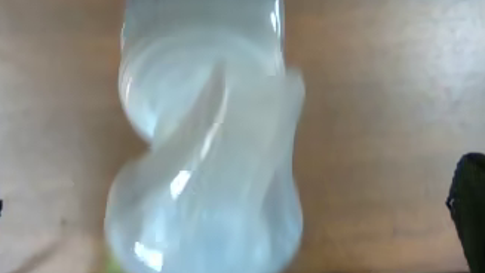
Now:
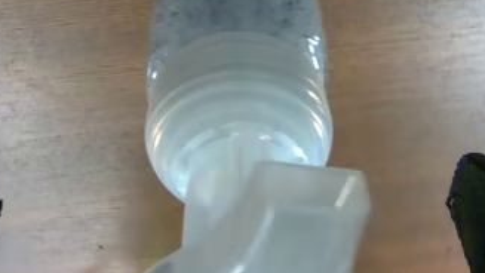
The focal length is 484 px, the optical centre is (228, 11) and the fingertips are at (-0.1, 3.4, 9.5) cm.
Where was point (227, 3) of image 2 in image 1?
out of view
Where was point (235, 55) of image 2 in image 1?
[203, 10]
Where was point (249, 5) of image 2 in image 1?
out of view
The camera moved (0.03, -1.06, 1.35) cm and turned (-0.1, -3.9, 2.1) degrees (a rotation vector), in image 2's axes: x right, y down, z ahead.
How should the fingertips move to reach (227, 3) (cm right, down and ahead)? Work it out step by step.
Same point in image 1: out of view, so can't triangulate
Depth by eye ~ 11.0 cm
Right of the camera = (x - centre x) * depth / focal length = (227 - 228) * 11.0 / 484 = 0.0 cm
Down from the camera = (y - centre y) * depth / focal length = (3 - 11) * 11.0 / 484 = -0.2 cm
Offset = (right, down, depth) - fingertips = (0.0, -0.2, 11.0) - (-0.1, 3.4, 9.5) = (0.1, -3.6, 1.5) cm
Between the fingers? no
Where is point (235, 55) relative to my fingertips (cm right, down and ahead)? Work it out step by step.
Same point in image 1: (203, 10)
Lens distortion: small
Without the rotation = (203, 10) rotated by (0.1, 3.9, -2.1) degrees = (236, 9)
Disparity in y = 9 - 55 = -46 px
Pixels from centre = 9 - 11 = -2 px
Depth = (focal length * move down - pixels from centre * move ahead) / disparity = (484 * (-1.06) - (-2) * 1.35) / (-46) = (-513.04 - (-2.7)) / (-46) = -510.34 / (-46) = 11.1 cm
Right of the camera = (x - centre x) * depth / focal length = (235 - 228) * 11.1 / 484 = 0.2 cm
Down from the camera = (y - centre y) * depth / focal length = (55 - 11) * 11.1 / 484 = 1.0 cm
Offset = (right, down, depth) - fingertips = (0.2, 1.0, 11.1) - (-0.1, 3.4, 9.5) = (0.3, -2.4, 1.6) cm
Between the fingers? no
